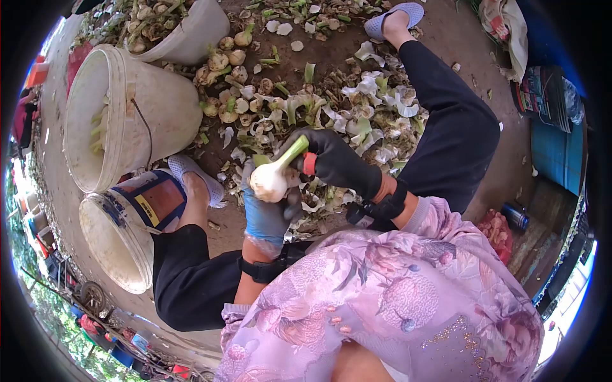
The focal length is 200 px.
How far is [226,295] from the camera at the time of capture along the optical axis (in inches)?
11.31

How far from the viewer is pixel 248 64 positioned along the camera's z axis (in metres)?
0.47

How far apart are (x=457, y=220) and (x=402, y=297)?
164mm

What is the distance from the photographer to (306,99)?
0.48m

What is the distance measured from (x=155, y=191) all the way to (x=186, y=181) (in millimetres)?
107

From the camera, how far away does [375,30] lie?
380 millimetres

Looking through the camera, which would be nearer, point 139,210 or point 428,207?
point 428,207

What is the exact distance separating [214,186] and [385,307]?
0.56m

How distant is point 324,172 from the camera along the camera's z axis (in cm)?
23.3

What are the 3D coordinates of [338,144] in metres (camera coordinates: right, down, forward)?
(0.043, -0.058, 0.235)

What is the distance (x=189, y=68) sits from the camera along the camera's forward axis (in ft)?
1.48

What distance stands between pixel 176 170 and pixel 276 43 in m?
0.51

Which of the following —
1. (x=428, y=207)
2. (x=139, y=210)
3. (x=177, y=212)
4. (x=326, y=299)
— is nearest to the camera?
(x=326, y=299)

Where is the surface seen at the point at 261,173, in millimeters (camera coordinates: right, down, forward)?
(-55, -23, 247)

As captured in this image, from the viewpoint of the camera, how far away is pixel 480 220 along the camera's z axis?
2.153 ft

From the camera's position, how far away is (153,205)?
1.346ft

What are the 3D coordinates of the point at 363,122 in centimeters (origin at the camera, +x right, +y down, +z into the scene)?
(15.4, -18.0, 46.7)

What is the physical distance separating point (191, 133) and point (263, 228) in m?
0.43

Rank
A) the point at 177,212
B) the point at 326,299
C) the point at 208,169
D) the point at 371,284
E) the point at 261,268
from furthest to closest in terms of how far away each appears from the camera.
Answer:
1. the point at 208,169
2. the point at 177,212
3. the point at 261,268
4. the point at 326,299
5. the point at 371,284

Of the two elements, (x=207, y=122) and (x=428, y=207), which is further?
(x=207, y=122)

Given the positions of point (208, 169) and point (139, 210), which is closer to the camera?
point (139, 210)

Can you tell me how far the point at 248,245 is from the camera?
0.28 meters

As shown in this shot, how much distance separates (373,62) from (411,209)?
47.7cm
